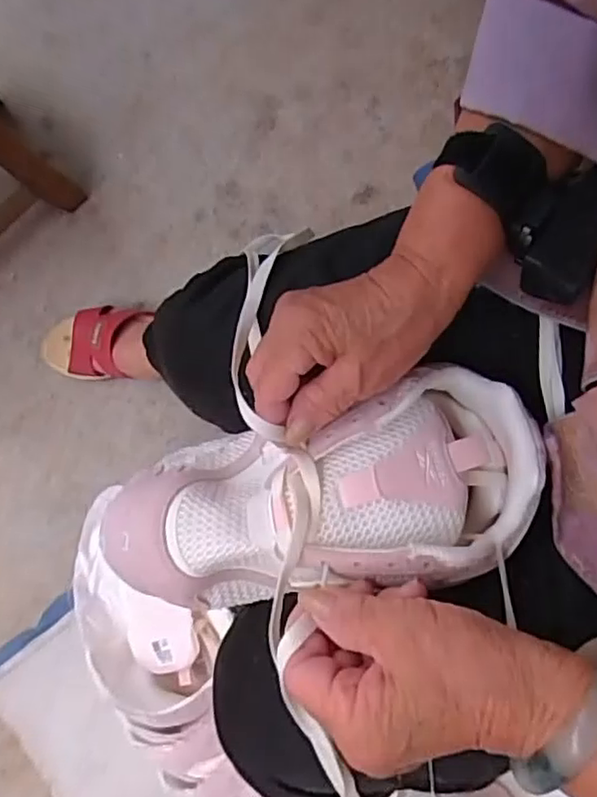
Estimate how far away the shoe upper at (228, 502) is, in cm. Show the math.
Edges: (121, 577), (541, 437)
Physical size ≈ 23.5 cm
Size in pixels = √((541 − 121)² + (577 − 437)²) = 443 px
Focal length ≈ 620 px
Depth = focal length × physical size / size in pixels = 620 × 23.5 / 443 = 32.9 cm
